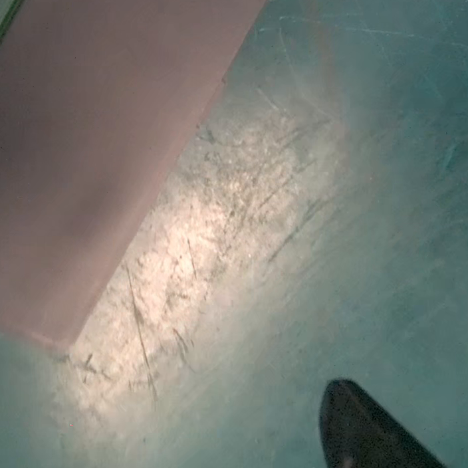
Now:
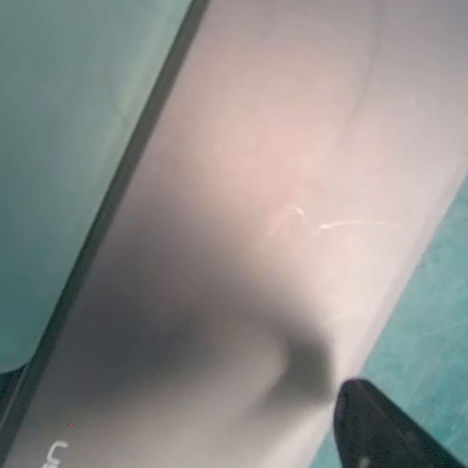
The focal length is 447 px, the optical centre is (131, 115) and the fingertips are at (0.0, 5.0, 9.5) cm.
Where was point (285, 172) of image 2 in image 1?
[121, 22]
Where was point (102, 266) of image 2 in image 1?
[0, 61]
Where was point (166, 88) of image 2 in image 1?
out of view
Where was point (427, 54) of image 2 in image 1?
out of view
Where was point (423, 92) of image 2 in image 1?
out of view
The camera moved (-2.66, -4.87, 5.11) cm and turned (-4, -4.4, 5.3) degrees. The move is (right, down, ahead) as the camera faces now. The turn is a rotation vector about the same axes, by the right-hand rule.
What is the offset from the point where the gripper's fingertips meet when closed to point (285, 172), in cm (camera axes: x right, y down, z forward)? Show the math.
In image 1: (121, 22)
Lens distortion: small
Without the rotation = (121, 22) rotated by (4, 4.4, -5.3) degrees = (145, -11)
Parallax in y = -11 - 172 = -183 px
Pixels from centre = -11 - 115 = -126 px
Depth = (focal length * move down - pixels from centre * move ahead) / parallax = (447 * (-4.87) - (-126) * 5.11) / (-183) = (-2176.89 - (-643.86)) / (-183) = -1533.03 / (-183) = 8.4 cm
Right of the camera = (x - centre x) * depth / focal length = (285 - 131) * 8.4 / 447 = 2.9 cm
Down from the camera = (y - centre y) * depth / focal length = (172 - 115) * 8.4 / 447 = 1.1 cm
From the fingertips = (right, down, depth) - fingertips = (2.9, 1.1, 8.4) - (0.0, 5.0, 9.5) = (2.9, -3.9, -1.1) cm
Would closing now pinch that exact spot? no
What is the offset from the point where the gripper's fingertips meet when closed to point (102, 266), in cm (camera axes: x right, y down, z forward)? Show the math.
In image 1: (0, 61)
Lens distortion: small
Without the rotation = (0, 61) rotated by (4, 4.4, -5.3) degrees = (30, 41)
Parallax in y = 41 - 266 = -225 px
Pixels from centre = 41 - 115 = -74 px
Depth = (focal length * move down - pixels from centre * move ahead) / parallax = (447 * (-4.87) - (-74) * 5.11) / (-225) = (-2176.89 - (-378.14)) / (-225) = -1798.75 / (-225) = 8.0 cm
Right of the camera ~ -0.5 cm
Down from the camera ~ 2.5 cm
From the fingertips = (right, down, depth) - fingertips = (-0.5, 2.5, 8.0) - (0.0, 5.0, 9.5) = (-0.5, -2.5, -1.5) cm
Would closing now pinch that exact spot? no
